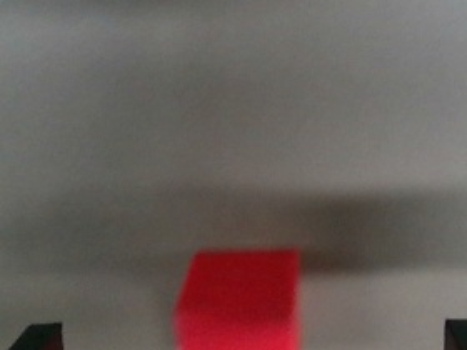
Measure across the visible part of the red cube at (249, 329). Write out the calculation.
True size ≈ 3.6 cm
Edges: (175, 329), (299, 329)
Size in the image = 299 − 175 = 124 px
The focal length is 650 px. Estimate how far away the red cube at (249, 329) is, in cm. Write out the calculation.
Depth = focal length × true size ÷ size in the image = 650 × 3.6 ÷ 124 = 18.9 cm
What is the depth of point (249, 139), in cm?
20.2
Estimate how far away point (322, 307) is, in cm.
22.0
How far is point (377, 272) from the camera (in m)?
0.215
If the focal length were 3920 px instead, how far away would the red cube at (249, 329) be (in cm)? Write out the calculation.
Depth = focal length × true size ÷ size in the image = 3920 × 3.6 ÷ 124 = 113.8 cm
